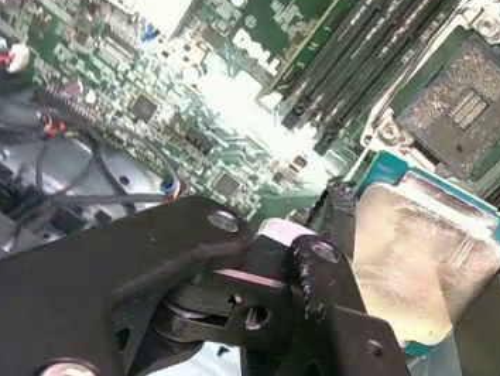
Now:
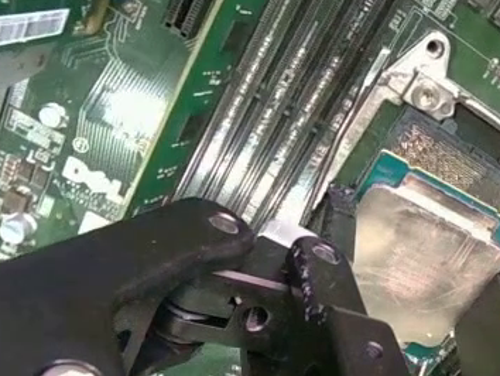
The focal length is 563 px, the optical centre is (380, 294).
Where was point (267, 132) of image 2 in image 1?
[378, 33]
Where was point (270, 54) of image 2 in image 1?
out of view
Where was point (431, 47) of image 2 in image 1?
out of view
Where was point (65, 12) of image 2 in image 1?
out of view
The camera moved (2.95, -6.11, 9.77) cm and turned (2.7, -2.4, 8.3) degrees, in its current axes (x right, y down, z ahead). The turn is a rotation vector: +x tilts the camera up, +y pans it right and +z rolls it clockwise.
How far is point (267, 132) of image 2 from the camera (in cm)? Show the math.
In image 1: (378, 33)
Lens distortion: small
With the camera's turn undone = (378, 33) rotated by (-2.7, 2.4, -8.3) degrees = (366, 66)
Shift in x = 366 - 267 = 99 px
Pixels from centre = 366 - 380 = -14 px
Depth = (focal length * move right - pixels from centre * move ahead) / shift = (563 * 2.95 - (-14) * 9.77) / 99 = (1660.85 - (-136.78)) / 99 = 1797.63 / 99 = 18.2 cm
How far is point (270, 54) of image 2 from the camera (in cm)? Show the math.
In image 1: out of view, so can't triangulate
Depth: about 16.9 cm
